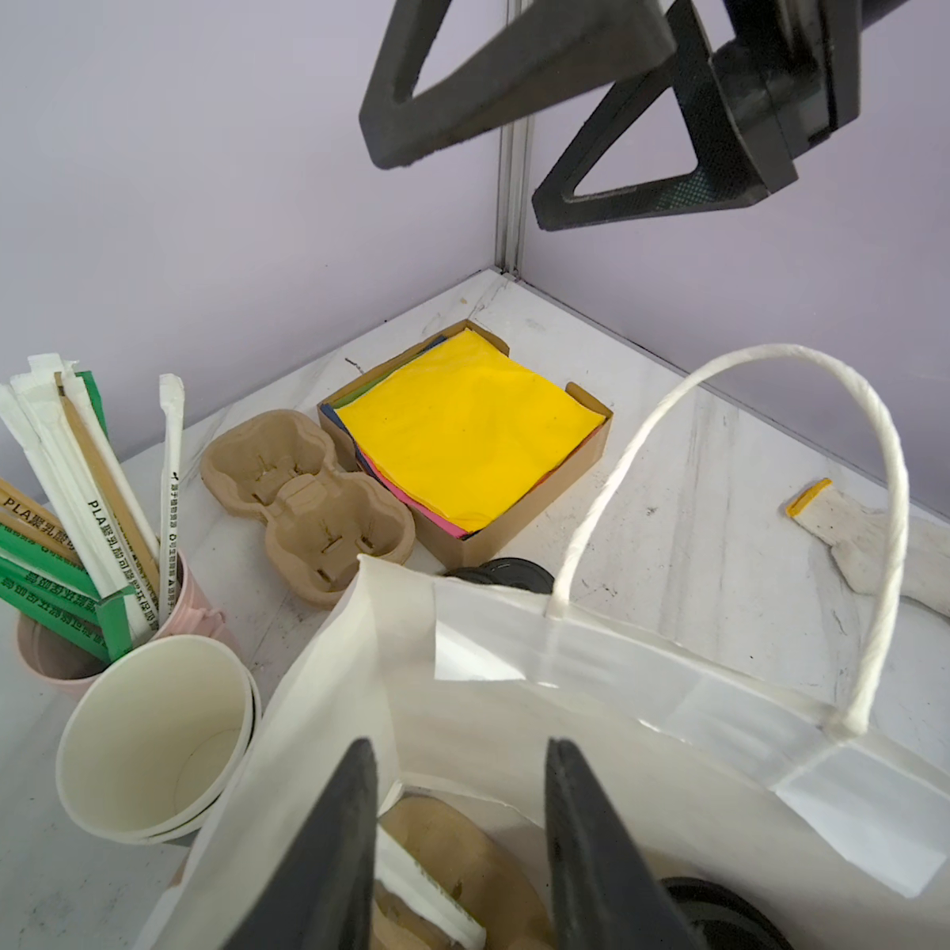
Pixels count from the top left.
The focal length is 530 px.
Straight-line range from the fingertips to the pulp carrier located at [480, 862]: 11 inches.
